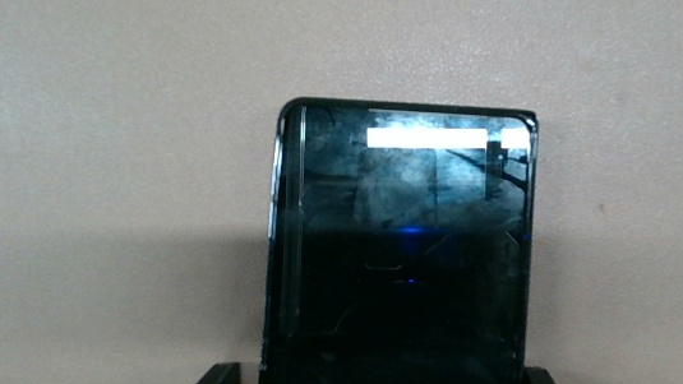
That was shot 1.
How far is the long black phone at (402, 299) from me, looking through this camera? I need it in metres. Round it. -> The distance between the lens and the long black phone at (402, 299) is 0.13 m.
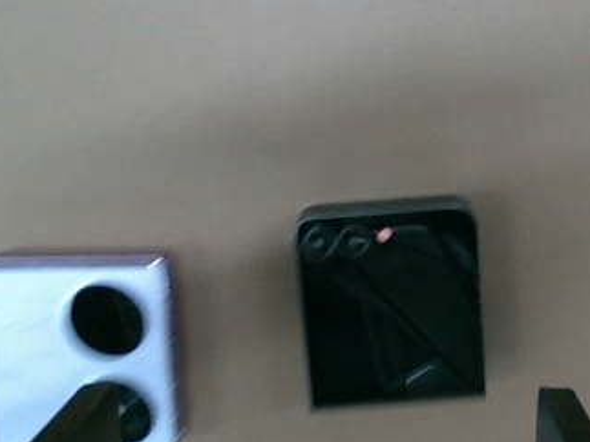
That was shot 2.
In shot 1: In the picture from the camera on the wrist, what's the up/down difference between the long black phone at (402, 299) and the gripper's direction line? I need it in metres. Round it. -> Relative to where the jaws point in the wrist view, the long black phone at (402, 299) is 0.04 m up.
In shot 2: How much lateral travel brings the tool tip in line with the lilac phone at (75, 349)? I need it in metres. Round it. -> Seen from the wrist camera, the lilac phone at (75, 349) is offset from the fingertips by 0.11 m to the left.
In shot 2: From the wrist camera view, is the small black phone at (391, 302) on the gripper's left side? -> no
